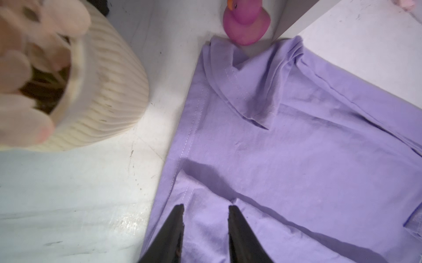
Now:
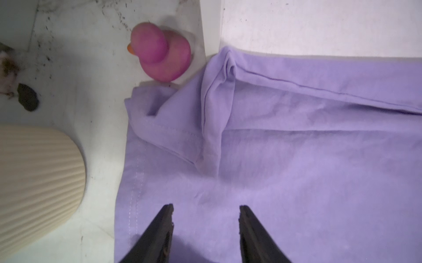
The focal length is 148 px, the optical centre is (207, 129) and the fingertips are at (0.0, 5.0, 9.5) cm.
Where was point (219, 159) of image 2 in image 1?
[273, 120]
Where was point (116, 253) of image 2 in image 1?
[164, 169]
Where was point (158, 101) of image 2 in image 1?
[236, 58]
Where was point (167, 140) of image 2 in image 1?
[233, 93]
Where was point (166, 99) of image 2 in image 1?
[245, 59]
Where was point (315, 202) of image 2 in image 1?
[312, 169]
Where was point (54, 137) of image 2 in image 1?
[135, 55]
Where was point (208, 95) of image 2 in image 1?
[279, 69]
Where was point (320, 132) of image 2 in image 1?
[331, 124]
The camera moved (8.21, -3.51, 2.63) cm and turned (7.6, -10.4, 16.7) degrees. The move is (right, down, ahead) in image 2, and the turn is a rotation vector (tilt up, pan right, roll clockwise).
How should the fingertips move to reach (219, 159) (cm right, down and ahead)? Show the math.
Same point in image 1: (273, 120)
Lens distortion: small
With the camera's turn undone = (273, 120) rotated by (-7.6, 10.4, -16.7) degrees = (304, 115)
Parallax in x = 304 − 219 = 85 px
Pixels from centre = 304 − 207 = 97 px
Depth = (focal length × move right − pixels from centre × move ahead) / parallax = (148 × 8.21 − 97 × 2.63) / 85 = (1215.08 − 255.11) / 85 = 959.97 / 85 = 11.3 cm
Right of the camera = (x − centre x) × depth / focal length = (219 − 207) × 11.3 / 148 = 0.9 cm
Down from the camera = (y − centre y) × depth / focal length = (159 − 129) × 11.3 / 148 = 2.3 cm
Offset = (right, down, depth) − fingertips = (0.9, 2.3, 11.3) − (0.0, 5.0, 9.5) = (0.9, -2.7, 1.8) cm
Between the fingers? no
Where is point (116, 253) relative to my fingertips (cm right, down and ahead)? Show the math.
Same point in image 1: (164, 169)
Lens distortion: small
With the camera's turn undone = (164, 169) rotated by (-7.6, 10.4, -16.7) degrees = (207, 196)
Parallax in x = 207 − 116 = 91 px
Pixels from centre = 207 − 207 = 0 px
Depth = (focal length × move right − pixels from centre × move ahead) / parallax = (148 × 8.21 − 0 × 2.63) / 91 = (1215.08 − 0) / 91 = 1215.08 / 91 = 13.4 cm
Right of the camera ≈ -8.3 cm
Down from the camera ≈ 10.5 cm
Offset = (right, down, depth) − fingertips = (-8.3, 10.5, 13.4) − (0.0, 5.0, 9.5) = (-8.3, 5.5, 3.9) cm
Between the fingers? no
